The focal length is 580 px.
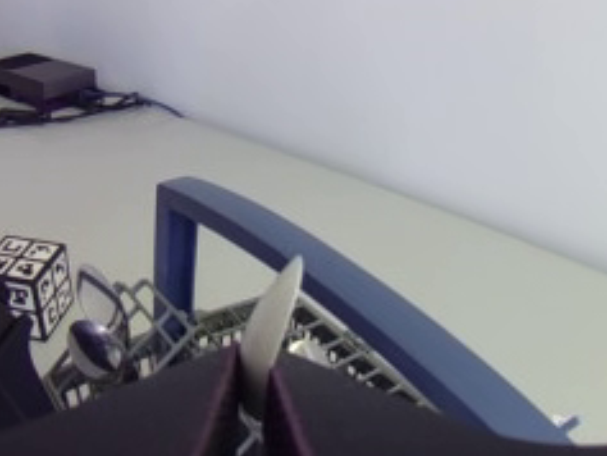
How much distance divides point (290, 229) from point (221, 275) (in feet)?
1.197

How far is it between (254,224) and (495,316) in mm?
394

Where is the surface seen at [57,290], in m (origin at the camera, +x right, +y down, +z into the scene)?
(-0.202, 0.053, 0.451)

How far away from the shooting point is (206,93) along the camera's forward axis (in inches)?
34.78

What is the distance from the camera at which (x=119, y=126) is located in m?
0.866

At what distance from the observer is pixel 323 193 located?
28.41 inches

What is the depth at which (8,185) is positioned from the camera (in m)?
0.665

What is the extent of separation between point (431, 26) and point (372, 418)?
0.648m

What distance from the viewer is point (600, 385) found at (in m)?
0.444

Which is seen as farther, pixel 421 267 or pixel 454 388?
pixel 421 267

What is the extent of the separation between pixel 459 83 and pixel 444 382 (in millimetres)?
575

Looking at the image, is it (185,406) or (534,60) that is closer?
(185,406)

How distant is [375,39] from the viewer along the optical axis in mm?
690

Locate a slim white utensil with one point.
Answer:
(275, 318)

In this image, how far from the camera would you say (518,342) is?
0.493 m

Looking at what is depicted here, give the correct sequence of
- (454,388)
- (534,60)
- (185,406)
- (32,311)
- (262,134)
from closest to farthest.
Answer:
(185,406)
(454,388)
(32,311)
(534,60)
(262,134)

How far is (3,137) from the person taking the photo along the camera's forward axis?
808 mm

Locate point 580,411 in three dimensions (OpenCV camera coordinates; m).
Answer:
(0.225, 0.148, 0.417)
